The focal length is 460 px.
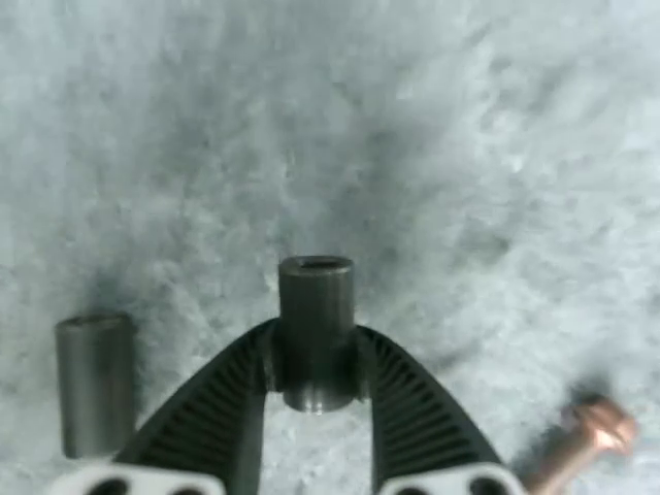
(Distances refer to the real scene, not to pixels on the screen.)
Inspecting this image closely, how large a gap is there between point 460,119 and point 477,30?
0.089 ft

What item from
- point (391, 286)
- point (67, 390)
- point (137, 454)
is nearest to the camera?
point (137, 454)

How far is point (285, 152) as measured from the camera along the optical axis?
0.445 feet

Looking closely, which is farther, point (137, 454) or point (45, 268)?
point (45, 268)

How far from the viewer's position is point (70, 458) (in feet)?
0.390

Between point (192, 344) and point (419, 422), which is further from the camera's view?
point (192, 344)

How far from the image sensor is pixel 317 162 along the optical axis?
13.7cm

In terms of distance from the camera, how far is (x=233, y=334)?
0.441 ft

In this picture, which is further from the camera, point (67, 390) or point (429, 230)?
point (429, 230)

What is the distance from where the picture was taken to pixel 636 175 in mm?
152

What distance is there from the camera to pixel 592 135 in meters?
0.149

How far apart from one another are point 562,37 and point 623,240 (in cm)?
6.8

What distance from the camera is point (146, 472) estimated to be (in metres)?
0.071

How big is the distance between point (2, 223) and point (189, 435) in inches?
3.39

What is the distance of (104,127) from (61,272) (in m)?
0.042

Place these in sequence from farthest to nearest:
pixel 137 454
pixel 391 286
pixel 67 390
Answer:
pixel 391 286
pixel 67 390
pixel 137 454

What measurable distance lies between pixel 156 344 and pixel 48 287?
32 millimetres

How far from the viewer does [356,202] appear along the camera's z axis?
0.139 metres

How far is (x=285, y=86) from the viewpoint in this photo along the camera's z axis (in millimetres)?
135

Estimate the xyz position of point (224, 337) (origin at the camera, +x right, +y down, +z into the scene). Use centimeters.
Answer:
(-3.4, 2.6, 13.4)

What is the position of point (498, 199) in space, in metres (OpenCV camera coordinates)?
(0.049, -0.015, 0.145)

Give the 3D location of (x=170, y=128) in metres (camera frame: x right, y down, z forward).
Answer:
(-0.048, -0.034, 0.131)
